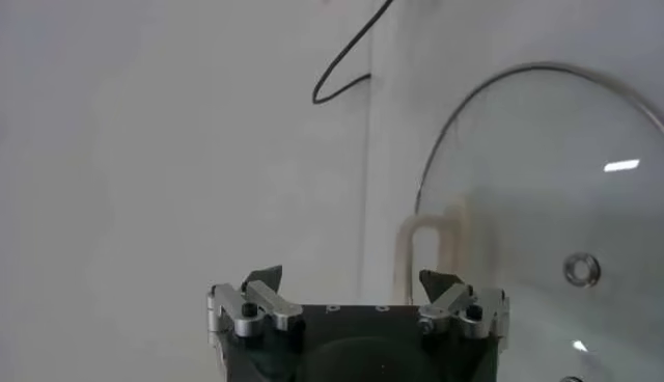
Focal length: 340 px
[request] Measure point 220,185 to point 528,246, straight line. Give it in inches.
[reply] 19.5 in
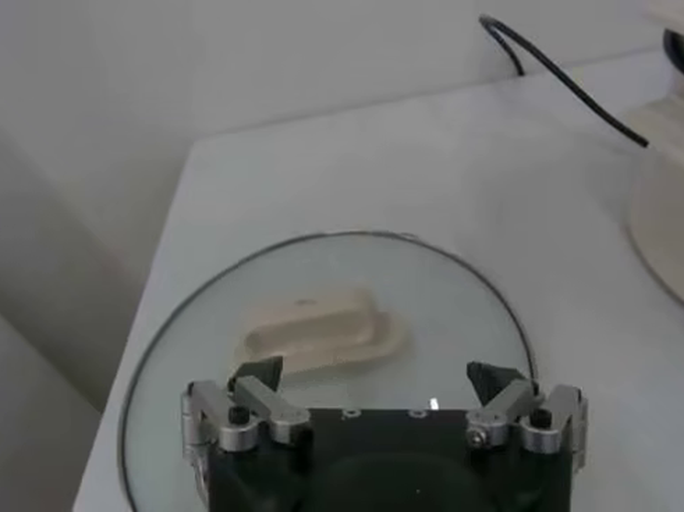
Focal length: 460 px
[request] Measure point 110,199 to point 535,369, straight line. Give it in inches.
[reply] 22.5 in
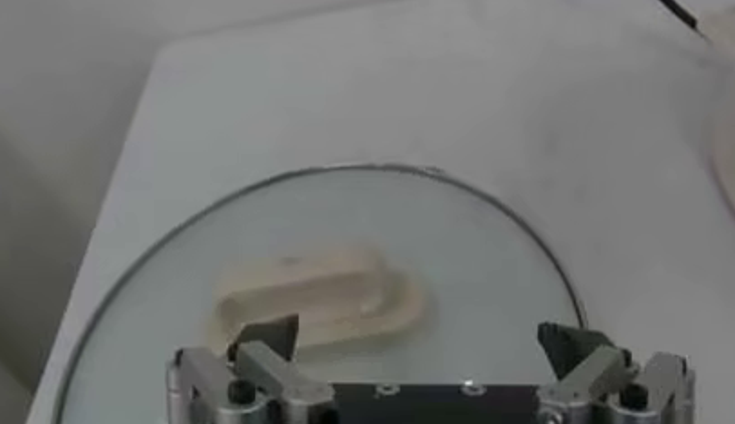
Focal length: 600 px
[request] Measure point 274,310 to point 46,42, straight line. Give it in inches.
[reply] 17.4 in
